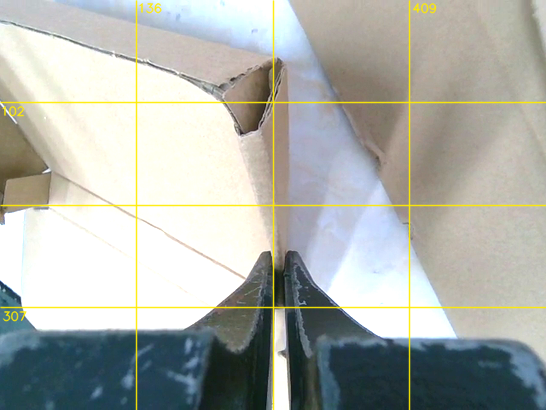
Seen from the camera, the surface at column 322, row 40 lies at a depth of 15.9 cm.
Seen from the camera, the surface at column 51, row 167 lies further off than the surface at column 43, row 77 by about 6.9 cm.
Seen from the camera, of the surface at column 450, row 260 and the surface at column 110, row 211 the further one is the surface at column 110, row 211.
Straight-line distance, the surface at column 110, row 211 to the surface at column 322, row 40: 16.9 cm.
